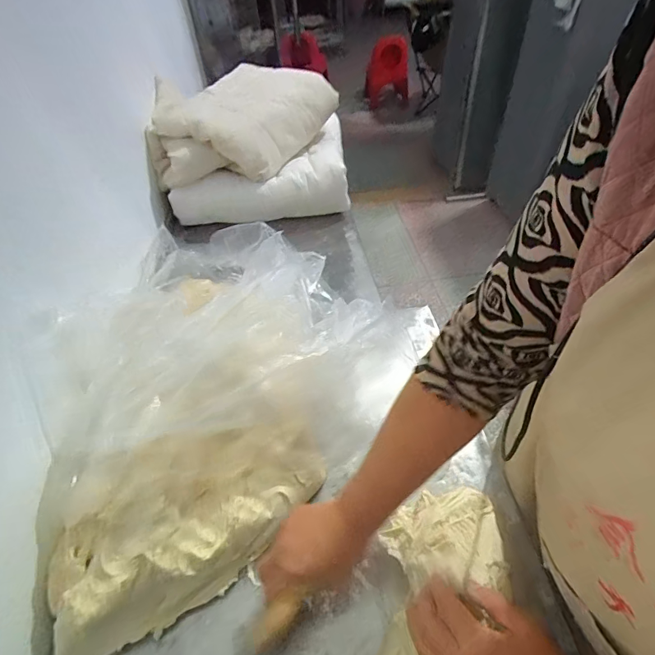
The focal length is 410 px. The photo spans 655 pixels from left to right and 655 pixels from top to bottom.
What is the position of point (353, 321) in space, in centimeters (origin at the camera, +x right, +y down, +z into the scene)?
(3.6, -0.8, 57.3)

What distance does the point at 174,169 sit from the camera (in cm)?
102.1

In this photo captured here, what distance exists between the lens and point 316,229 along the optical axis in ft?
3.61

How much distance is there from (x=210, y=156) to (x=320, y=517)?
3.014ft

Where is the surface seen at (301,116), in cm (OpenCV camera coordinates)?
(-7.2, -58.2, 112.9)

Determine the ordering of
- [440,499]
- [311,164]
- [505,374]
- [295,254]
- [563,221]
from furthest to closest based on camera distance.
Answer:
[311,164] > [295,254] > [440,499] > [505,374] > [563,221]

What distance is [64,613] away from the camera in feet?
1.42

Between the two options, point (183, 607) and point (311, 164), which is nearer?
point (183, 607)

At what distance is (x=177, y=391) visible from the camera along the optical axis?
51.6 centimetres

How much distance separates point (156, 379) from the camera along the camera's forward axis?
53.3 cm

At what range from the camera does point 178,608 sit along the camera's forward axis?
48.5 centimetres

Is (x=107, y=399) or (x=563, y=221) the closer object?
(x=563, y=221)

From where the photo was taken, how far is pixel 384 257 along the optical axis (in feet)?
7.25

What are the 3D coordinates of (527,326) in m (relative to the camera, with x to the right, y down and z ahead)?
(0.147, -0.001, 0.297)

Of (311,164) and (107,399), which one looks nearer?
(107,399)

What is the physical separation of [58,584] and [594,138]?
65.1cm

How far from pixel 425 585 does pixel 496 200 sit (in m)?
2.34

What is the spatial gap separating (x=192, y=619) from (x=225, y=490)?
14.9cm

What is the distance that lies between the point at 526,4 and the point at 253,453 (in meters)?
2.58

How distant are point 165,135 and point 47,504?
2.973 ft

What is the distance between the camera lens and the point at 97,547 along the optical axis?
0.45 meters

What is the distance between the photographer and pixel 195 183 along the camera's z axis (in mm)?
1077

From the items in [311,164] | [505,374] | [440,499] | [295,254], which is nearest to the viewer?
[505,374]
